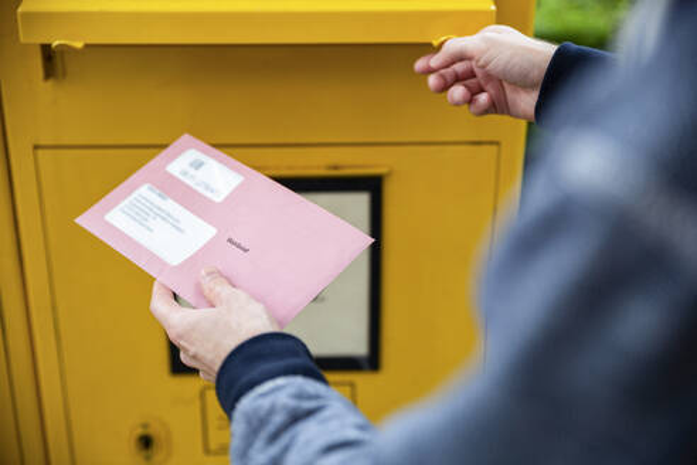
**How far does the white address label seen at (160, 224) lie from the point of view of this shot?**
110.3 centimetres or so.

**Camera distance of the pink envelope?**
110.8 centimetres or so.

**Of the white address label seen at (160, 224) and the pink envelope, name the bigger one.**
bigger is the pink envelope

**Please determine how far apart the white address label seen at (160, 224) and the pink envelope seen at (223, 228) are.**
About 6.1 centimetres apart.

